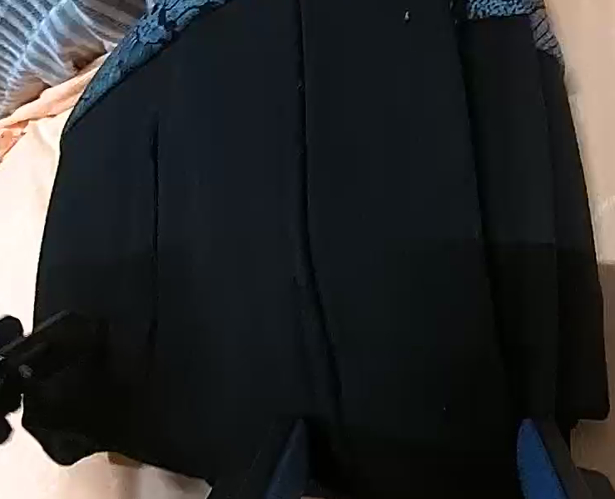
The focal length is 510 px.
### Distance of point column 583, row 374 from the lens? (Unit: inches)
4.4 in.

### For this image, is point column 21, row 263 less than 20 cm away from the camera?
No.

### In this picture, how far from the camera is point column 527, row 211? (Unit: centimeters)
11.1 cm.

